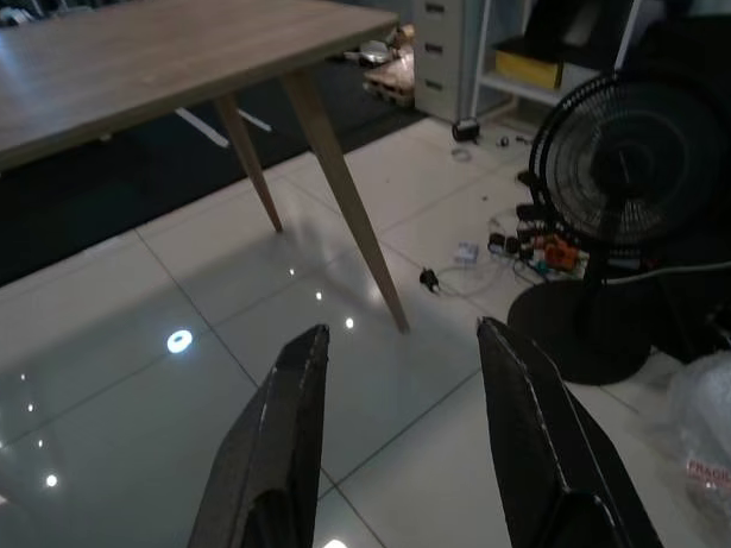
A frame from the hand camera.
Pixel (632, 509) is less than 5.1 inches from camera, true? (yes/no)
Yes
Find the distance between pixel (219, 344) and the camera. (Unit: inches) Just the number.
45.4
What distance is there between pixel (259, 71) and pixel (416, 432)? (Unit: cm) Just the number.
68.9
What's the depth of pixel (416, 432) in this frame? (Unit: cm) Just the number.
93.8
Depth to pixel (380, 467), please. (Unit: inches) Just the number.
35.1
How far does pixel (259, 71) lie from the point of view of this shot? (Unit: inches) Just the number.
24.0
